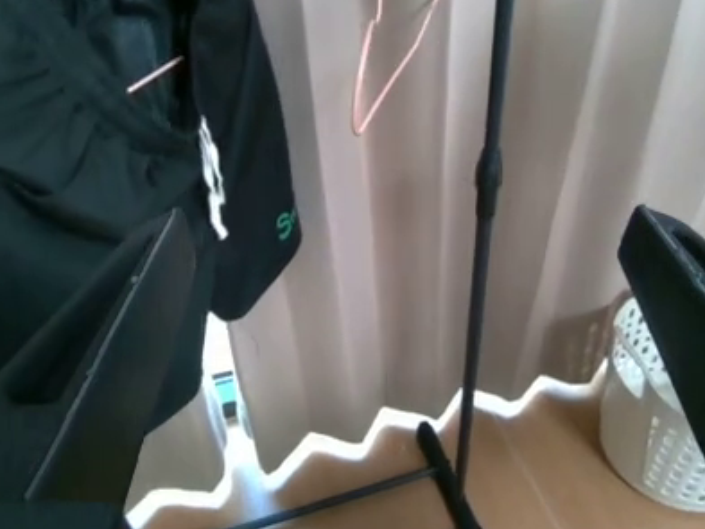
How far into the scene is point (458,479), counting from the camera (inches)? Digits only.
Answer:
46.3
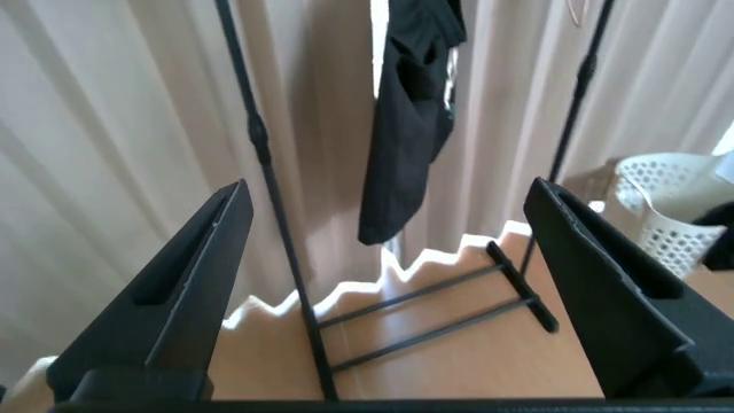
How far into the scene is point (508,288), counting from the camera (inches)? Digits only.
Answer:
53.2
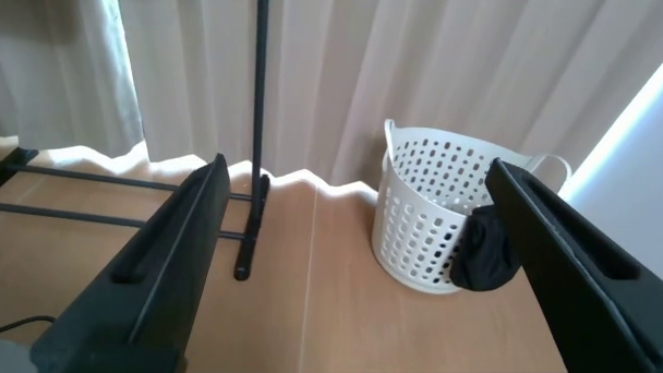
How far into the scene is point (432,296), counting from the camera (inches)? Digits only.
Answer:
37.9
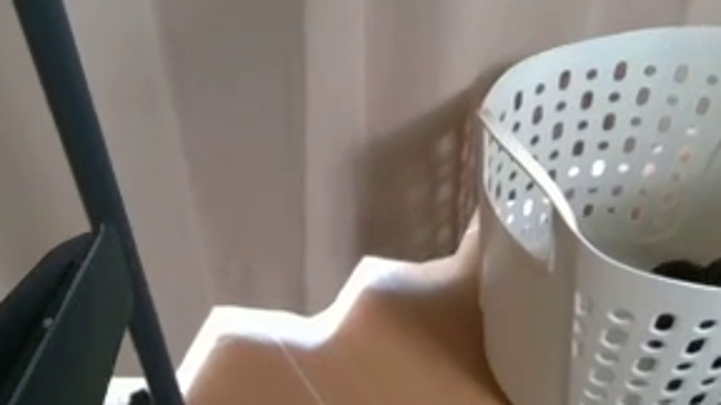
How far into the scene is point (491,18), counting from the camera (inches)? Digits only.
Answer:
33.7
